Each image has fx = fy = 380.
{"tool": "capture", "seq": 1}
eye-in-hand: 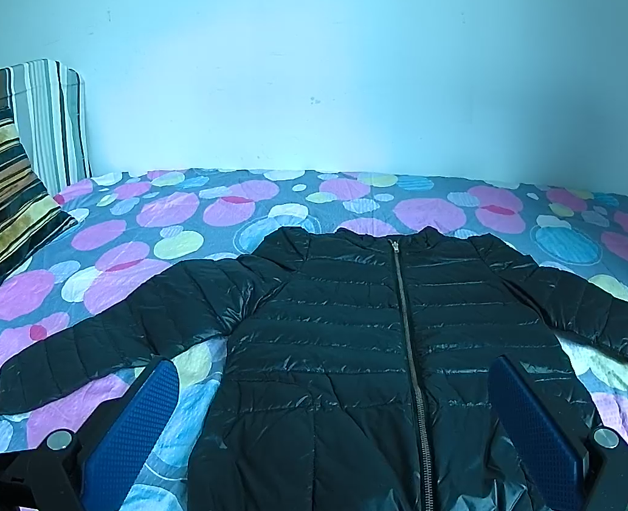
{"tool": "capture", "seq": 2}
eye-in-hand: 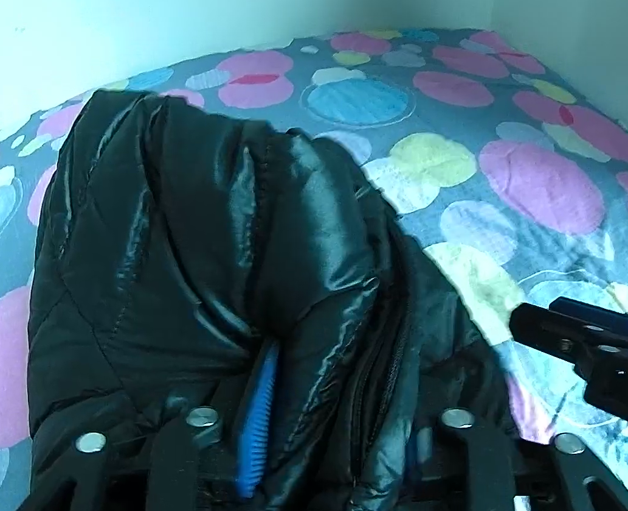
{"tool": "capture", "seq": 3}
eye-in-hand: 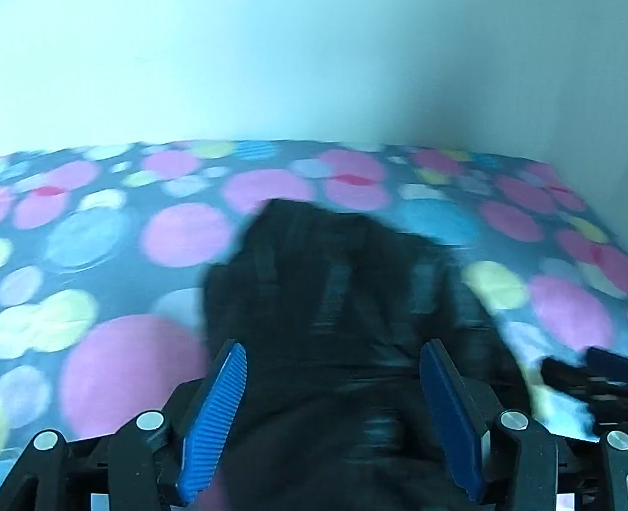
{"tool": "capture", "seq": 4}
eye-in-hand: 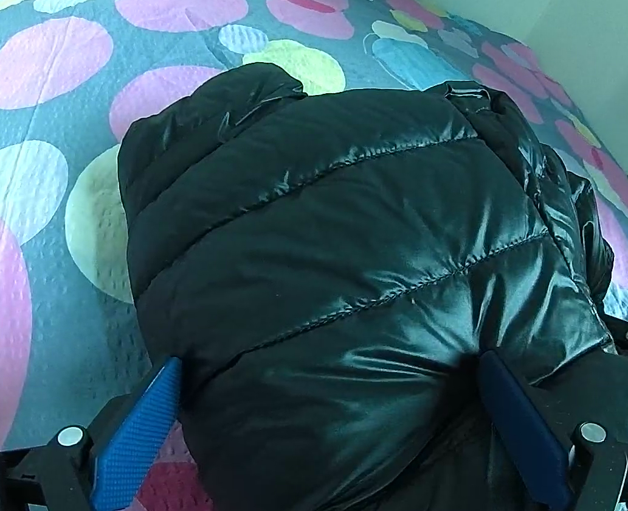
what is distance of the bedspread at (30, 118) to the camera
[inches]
7.7
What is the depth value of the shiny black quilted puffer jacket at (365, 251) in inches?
4.2
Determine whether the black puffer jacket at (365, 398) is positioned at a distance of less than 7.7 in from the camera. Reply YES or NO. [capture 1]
NO.
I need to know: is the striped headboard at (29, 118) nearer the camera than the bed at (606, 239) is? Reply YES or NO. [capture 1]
NO.
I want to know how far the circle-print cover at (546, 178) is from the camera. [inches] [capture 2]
14.5
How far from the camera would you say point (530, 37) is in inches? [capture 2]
26.4
